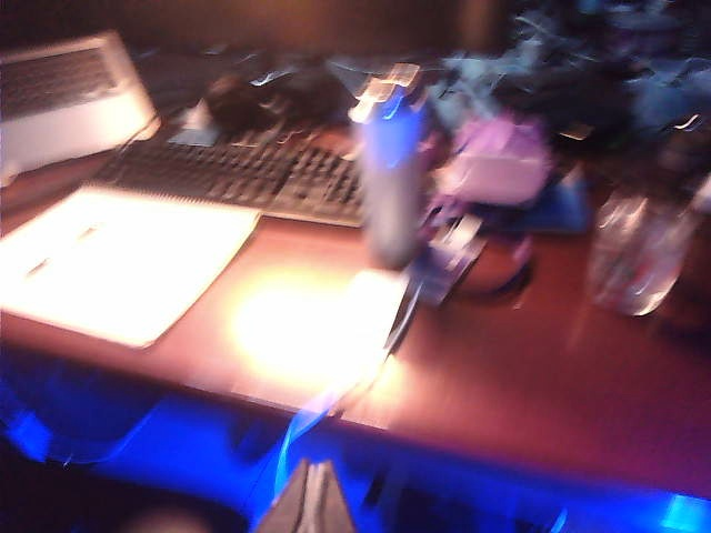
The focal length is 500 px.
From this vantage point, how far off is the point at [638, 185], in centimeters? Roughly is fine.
It's 66 centimeters away.

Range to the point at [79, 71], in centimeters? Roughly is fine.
Depth: 76 centimeters.

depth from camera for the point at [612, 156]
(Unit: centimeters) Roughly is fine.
Approximately 73 centimeters.

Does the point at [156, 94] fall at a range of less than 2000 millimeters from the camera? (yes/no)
yes

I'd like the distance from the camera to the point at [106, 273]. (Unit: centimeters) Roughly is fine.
57 centimeters from the camera.

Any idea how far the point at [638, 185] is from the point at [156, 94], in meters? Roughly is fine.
approx 0.81 meters

